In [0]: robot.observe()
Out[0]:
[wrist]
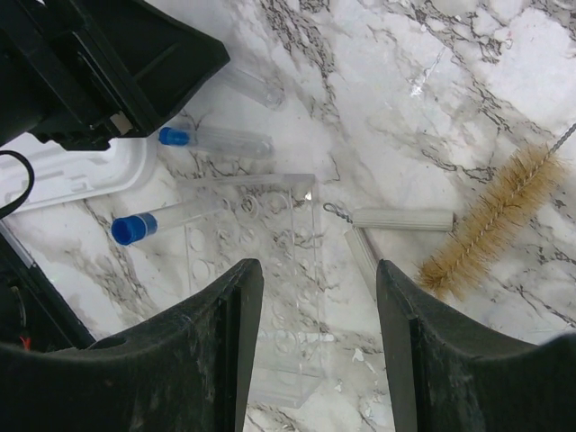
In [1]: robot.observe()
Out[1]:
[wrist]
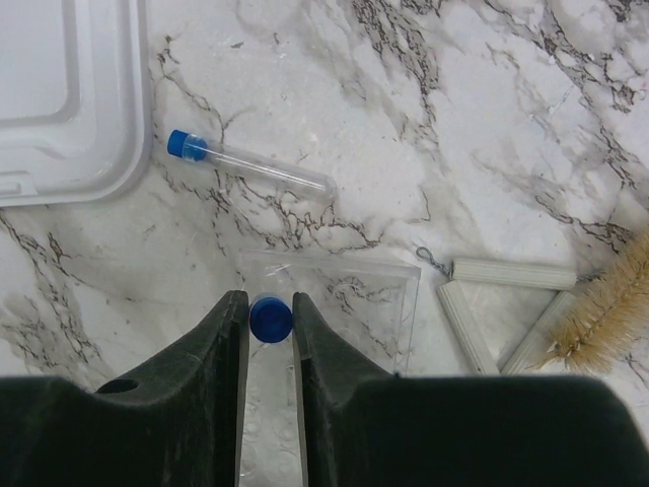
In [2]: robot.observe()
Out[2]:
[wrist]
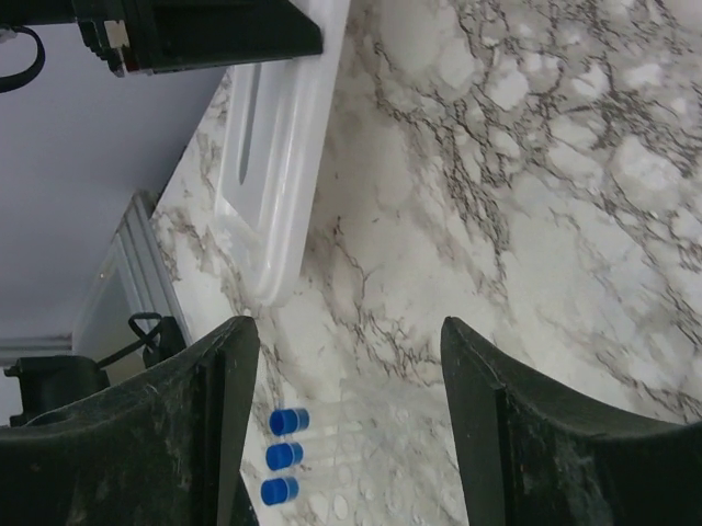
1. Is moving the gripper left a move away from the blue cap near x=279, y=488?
No
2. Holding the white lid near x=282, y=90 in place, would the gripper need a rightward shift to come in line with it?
No
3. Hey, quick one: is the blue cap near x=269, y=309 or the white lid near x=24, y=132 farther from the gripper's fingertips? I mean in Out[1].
The white lid
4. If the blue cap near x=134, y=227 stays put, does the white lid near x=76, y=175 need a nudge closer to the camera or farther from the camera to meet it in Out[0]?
Closer
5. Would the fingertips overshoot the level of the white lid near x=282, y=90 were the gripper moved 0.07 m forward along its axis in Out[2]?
No
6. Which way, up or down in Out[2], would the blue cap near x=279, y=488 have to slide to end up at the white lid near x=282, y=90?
Up
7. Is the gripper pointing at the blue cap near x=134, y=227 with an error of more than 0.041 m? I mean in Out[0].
Yes
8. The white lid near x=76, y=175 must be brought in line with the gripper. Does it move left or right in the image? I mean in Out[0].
Right
